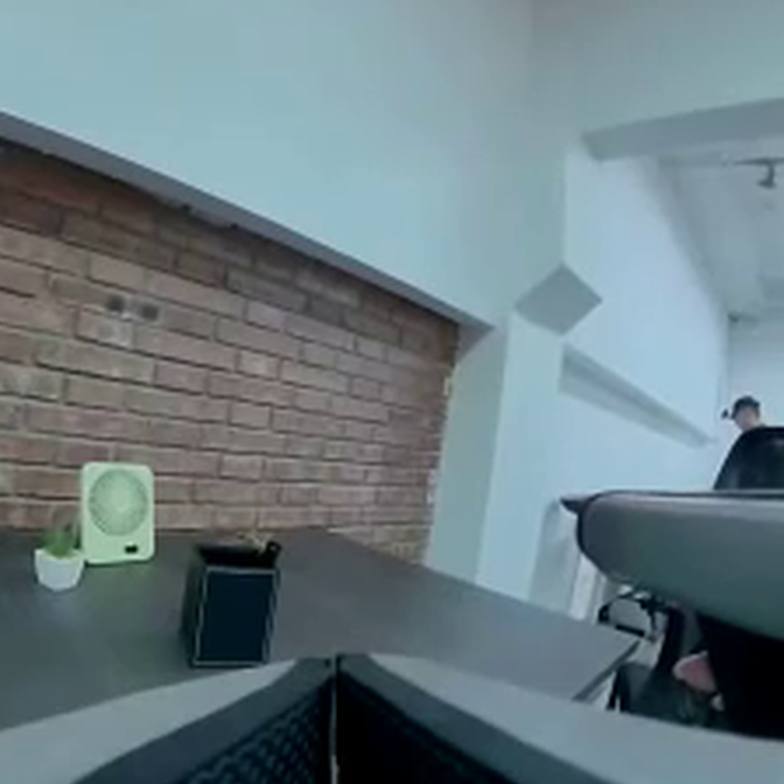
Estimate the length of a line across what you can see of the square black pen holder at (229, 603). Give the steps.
Real span: about 10.0 cm
Edge pixels: (183, 605), (274, 605)
Apparent span = 274 - 183 = 91 px
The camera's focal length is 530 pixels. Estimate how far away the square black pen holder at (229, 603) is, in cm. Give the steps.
Distance = focal length * real span / apparent span = 530 * 10.0 / 91 = 58.2 cm
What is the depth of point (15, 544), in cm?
78.8
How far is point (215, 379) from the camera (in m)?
1.14
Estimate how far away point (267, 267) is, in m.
1.21
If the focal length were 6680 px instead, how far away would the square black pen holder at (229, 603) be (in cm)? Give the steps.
Distance = focal length * real span / apparent span = 6680 * 10.0 / 91 = 734.1 cm
